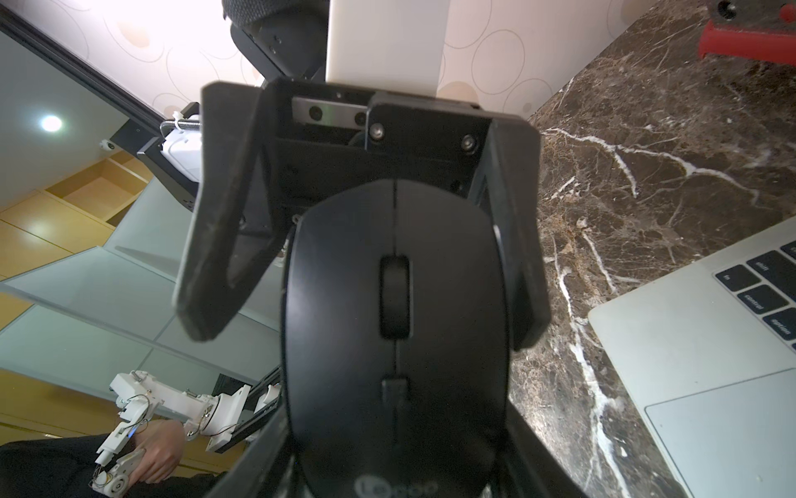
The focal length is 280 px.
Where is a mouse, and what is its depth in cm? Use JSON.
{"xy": [396, 327], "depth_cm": 6.9}
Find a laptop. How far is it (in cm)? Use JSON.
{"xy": [697, 336], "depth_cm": 20.8}
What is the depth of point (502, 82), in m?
0.577
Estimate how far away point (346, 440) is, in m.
0.067
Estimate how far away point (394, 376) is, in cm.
6.7
